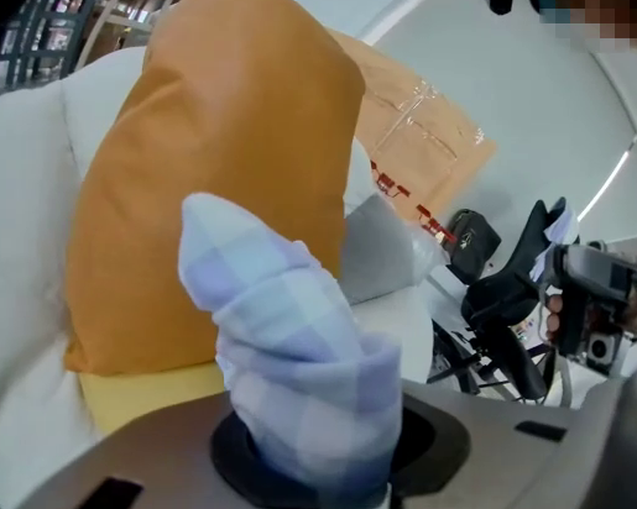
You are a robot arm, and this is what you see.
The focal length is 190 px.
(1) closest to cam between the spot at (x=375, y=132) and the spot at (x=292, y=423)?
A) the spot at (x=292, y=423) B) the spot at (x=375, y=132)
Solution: A
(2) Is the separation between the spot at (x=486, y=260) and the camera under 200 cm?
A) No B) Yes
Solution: B
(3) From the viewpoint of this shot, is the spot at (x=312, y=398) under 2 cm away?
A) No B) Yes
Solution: A
